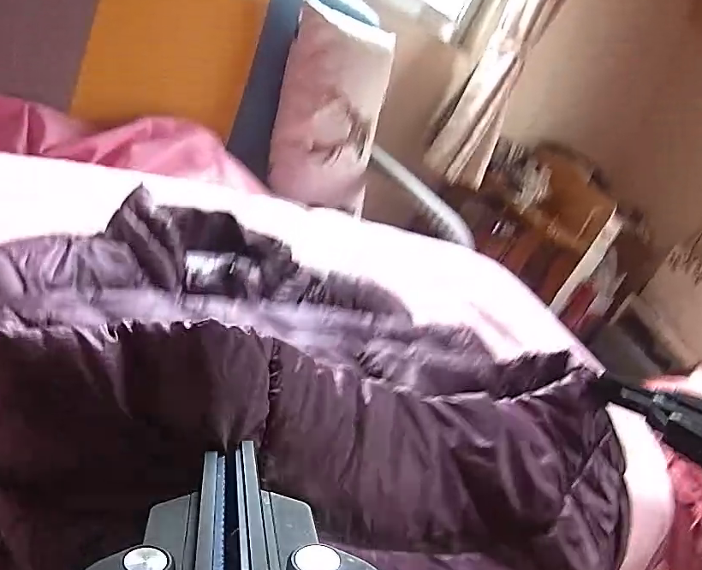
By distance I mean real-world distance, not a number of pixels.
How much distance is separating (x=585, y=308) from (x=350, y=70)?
1.979 meters

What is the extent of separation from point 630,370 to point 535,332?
2.226m

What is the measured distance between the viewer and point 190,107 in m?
1.100

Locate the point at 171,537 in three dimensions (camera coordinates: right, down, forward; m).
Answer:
(-0.031, 0.045, 0.084)

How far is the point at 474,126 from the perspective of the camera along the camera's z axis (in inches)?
74.22

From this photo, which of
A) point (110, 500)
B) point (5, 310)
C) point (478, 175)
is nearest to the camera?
point (110, 500)

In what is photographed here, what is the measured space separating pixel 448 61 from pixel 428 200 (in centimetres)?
90.6

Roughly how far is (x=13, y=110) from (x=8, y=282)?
0.769 meters

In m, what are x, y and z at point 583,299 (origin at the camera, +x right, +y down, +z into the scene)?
(1.241, 0.051, 2.639)

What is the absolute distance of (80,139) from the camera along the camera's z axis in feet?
2.918

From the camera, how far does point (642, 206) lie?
9.818 feet

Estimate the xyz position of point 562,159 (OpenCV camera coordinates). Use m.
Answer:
(1.074, -0.623, 2.467)

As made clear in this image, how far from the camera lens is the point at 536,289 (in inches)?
95.97

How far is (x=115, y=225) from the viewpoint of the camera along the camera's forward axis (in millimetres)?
362

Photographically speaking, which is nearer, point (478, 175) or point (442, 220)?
point (442, 220)

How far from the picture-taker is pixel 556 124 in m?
2.488

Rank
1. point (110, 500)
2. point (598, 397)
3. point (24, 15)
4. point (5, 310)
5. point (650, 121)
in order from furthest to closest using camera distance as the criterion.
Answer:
point (650, 121) > point (24, 15) > point (598, 397) > point (5, 310) > point (110, 500)

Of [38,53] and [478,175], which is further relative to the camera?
[478,175]

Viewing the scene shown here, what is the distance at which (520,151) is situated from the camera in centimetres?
239.2

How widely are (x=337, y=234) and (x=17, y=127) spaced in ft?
2.113

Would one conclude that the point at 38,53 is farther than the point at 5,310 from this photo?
Yes

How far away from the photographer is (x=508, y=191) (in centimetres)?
211.2

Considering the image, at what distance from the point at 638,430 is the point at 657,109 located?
279.2 centimetres
